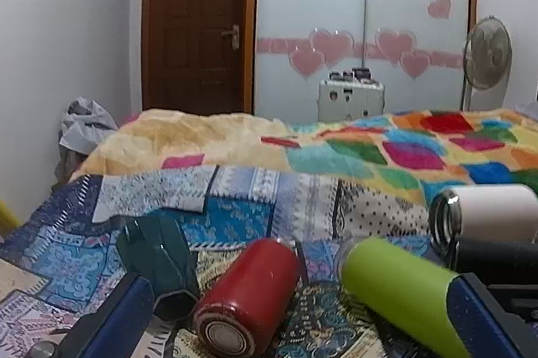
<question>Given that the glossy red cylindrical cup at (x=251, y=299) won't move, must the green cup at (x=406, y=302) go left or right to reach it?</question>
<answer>left</answer>
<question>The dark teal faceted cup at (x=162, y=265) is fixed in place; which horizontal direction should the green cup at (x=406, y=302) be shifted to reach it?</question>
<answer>left</answer>
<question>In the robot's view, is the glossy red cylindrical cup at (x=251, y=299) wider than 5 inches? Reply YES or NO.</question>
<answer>NO</answer>
